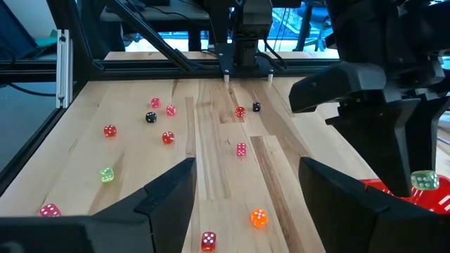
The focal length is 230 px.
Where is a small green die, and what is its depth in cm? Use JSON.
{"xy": [424, 178], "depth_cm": 18.4}
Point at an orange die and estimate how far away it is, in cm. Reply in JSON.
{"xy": [258, 216], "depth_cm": 24.6}
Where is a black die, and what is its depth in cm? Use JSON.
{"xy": [150, 117], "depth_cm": 38.4}
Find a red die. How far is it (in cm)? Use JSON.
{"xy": [50, 208], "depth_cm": 23.8}
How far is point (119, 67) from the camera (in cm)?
52.4
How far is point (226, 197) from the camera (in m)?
0.276
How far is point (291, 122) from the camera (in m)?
0.412
